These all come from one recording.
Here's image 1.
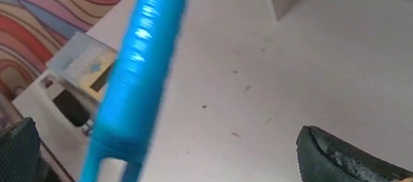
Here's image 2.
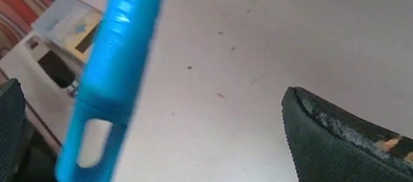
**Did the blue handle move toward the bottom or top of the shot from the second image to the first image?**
Bottom

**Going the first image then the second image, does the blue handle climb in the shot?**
Yes

